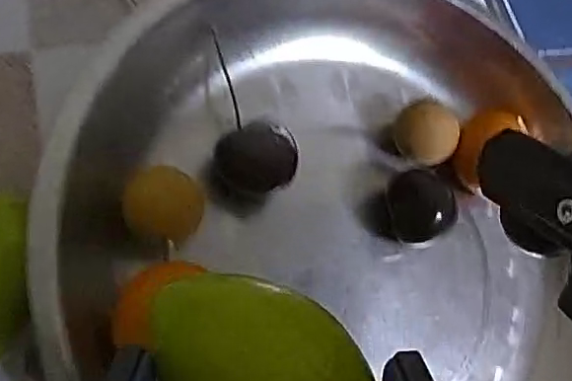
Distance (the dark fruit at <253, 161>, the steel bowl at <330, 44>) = 7 centimeters
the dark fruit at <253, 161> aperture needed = 3 centimeters
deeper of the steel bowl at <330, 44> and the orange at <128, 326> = the steel bowl
